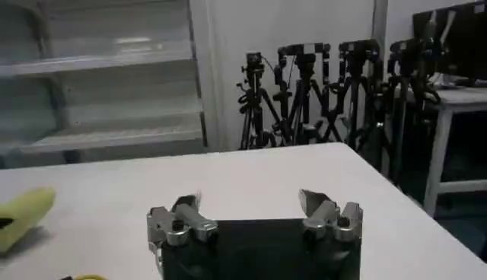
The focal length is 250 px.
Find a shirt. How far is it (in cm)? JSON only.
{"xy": [23, 213], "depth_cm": 38.4}
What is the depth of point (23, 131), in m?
1.252
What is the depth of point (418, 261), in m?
0.321
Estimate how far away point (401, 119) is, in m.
1.265
